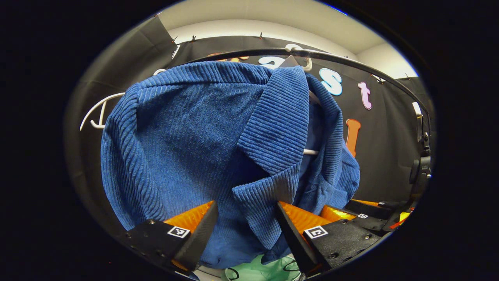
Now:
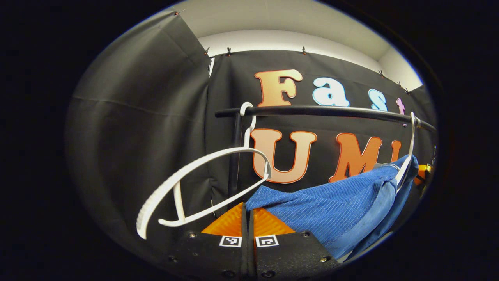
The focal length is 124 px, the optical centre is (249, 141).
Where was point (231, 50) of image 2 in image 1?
[196, 37]
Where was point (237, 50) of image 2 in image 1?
[201, 37]
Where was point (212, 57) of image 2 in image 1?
[178, 44]
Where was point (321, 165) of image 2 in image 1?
hidden
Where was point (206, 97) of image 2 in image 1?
hidden
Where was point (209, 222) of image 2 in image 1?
hidden
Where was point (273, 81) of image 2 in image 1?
hidden
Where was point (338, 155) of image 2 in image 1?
hidden
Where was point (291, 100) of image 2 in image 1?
hidden
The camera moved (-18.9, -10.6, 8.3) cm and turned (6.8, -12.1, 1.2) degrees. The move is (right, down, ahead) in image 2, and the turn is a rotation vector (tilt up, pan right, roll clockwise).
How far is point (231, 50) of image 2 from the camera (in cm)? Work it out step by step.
Same point in image 1: (196, 37)
Lens distortion: too large to triangulate
Estimated depth: about 78.8 cm
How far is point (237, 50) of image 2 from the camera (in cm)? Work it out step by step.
Same point in image 1: (201, 37)
Lens distortion: too large to triangulate
Estimated depth: about 77.3 cm
